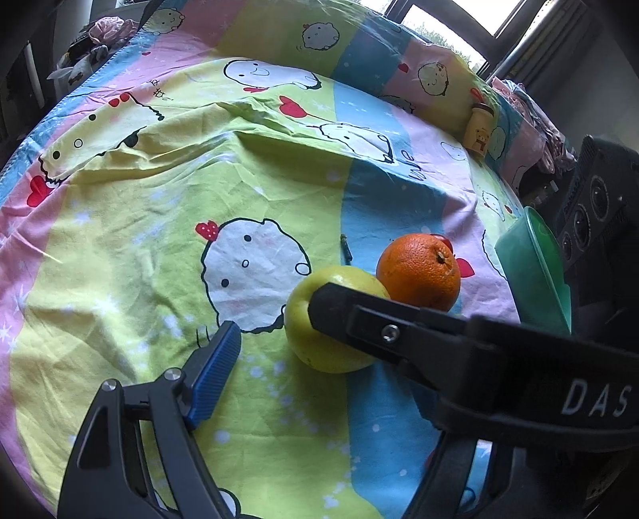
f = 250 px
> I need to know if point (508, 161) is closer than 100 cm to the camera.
Yes.
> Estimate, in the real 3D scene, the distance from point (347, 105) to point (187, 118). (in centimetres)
26.1 cm or so.
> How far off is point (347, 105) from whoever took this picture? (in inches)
13.2 in or so.
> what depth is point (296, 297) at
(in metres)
It's roughly 0.111 m from the lens.
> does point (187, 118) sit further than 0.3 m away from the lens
No.
